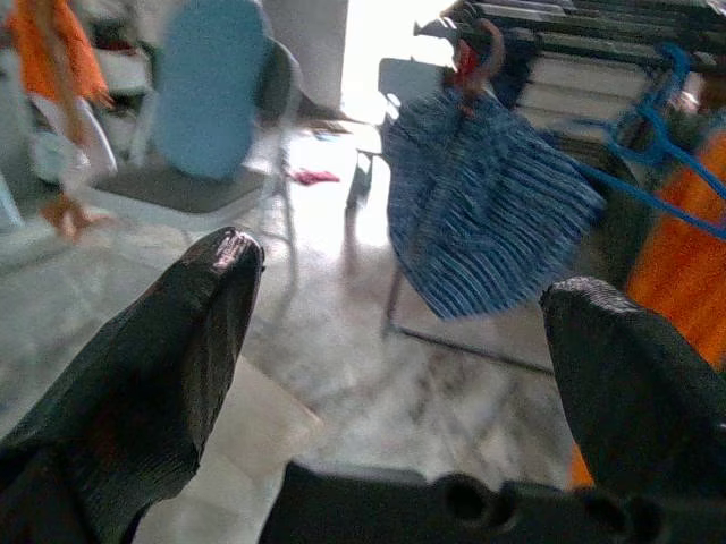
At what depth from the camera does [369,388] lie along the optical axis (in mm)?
1160

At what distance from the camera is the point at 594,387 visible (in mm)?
81

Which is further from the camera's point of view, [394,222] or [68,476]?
[394,222]

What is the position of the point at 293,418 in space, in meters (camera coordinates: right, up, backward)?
(-0.156, -0.342, -1.052)

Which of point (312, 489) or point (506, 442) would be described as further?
point (506, 442)

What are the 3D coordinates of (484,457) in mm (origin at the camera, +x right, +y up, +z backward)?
(275, -420, -1024)

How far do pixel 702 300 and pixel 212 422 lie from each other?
0.71 metres

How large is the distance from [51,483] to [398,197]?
75.0cm

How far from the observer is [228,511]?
87.0 cm

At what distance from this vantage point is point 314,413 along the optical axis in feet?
3.54

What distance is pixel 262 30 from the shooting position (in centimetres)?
104.7

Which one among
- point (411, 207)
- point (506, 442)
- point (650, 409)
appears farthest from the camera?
point (506, 442)

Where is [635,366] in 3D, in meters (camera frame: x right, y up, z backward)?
(0.043, -0.015, -0.072)

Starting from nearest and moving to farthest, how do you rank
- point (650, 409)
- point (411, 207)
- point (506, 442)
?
1. point (650, 409)
2. point (411, 207)
3. point (506, 442)

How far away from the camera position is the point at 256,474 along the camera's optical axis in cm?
93.5

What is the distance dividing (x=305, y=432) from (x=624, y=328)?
1029 mm

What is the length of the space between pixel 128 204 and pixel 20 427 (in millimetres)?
1081

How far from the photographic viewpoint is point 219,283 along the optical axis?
75 mm

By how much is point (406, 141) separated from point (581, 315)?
701mm

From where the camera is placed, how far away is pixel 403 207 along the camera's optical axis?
77.6 cm

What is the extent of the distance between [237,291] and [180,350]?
0.02 metres

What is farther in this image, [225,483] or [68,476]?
[225,483]

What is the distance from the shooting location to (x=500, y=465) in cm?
100.9
